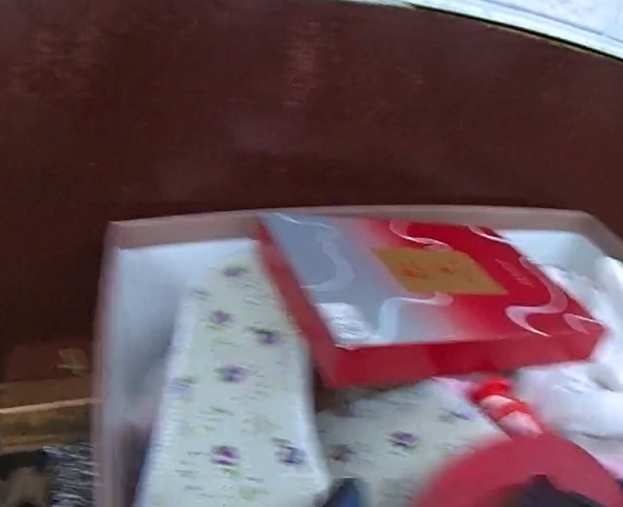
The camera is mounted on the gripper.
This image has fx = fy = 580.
Guess how far the surface at <192, 439> is from the lens. Measure in inches. Answer in a sentence. -> The camera depth at the surface at <192, 439> is 7.4 inches.
Guess how far the surface at <94, 1> is from the lens. Measure in inches. Answer in a sentence. -> The camera depth at the surface at <94, 1> is 9.9 inches.
Guess how far the surface at <200, 51> is from the lens. Measure in inches. Answer in a sentence. -> The camera depth at the surface at <200, 51> is 10.8 inches.
